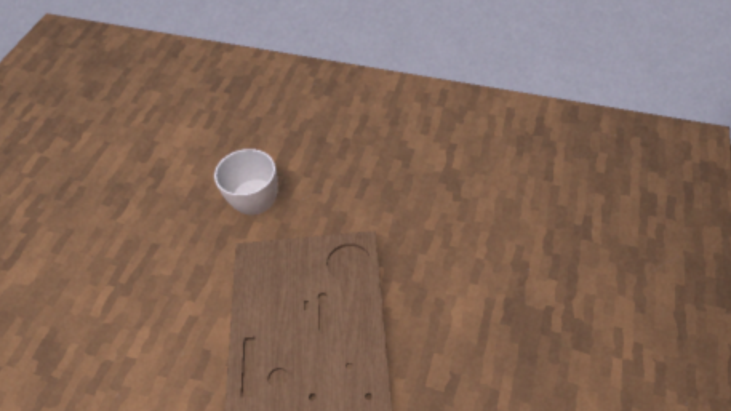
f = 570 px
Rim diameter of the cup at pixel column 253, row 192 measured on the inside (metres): 0.056 m
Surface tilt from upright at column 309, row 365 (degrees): 90 deg
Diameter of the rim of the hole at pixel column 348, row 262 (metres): 0.042 m
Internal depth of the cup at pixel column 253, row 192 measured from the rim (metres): 0.039 m
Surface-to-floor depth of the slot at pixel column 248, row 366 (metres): 0.006 m
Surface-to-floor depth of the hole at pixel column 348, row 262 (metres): 0.005 m
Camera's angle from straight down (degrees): 37 deg
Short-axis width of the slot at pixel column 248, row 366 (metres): 0.010 m
